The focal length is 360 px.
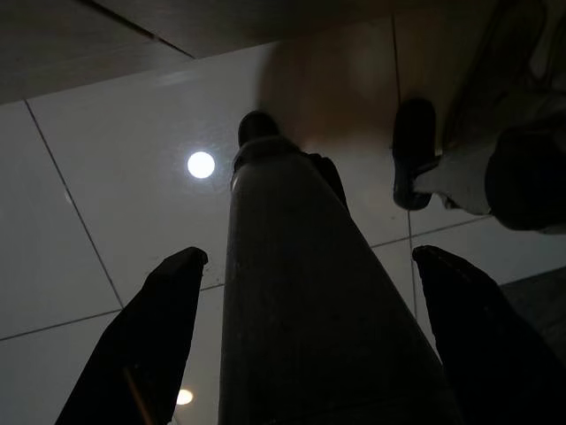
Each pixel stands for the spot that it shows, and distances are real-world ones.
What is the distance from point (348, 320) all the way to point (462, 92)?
0.555 meters

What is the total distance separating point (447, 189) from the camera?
454 millimetres

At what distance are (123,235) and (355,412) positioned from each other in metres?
0.605

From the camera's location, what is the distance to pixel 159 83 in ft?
1.740

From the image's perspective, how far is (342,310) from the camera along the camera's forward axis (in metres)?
0.115

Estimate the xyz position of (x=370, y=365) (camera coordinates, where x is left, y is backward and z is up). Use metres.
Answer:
(-0.022, -0.092, -0.040)

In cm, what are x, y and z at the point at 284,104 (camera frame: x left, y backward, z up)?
(0.4, -55.0, 16.2)

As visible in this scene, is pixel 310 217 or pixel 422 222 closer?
pixel 310 217

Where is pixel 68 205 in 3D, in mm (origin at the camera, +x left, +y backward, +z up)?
(359, -587, 7)

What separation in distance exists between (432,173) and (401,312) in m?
0.445

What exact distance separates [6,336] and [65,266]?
0.602 ft

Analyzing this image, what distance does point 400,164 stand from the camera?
56.5 cm

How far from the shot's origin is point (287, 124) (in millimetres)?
562

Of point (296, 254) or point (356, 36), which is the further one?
point (356, 36)

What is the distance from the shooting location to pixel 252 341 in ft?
0.359

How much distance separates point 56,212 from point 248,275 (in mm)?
591

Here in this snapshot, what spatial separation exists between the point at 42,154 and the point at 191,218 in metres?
0.247

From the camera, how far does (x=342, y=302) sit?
0.117 m

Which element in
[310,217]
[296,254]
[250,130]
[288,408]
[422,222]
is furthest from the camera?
[422,222]

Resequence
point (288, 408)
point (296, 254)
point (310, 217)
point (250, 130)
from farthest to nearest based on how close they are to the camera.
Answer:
point (250, 130) > point (310, 217) > point (296, 254) > point (288, 408)

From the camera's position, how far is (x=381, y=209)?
2.051 feet

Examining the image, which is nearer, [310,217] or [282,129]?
[310,217]

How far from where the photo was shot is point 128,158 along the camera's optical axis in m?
0.569
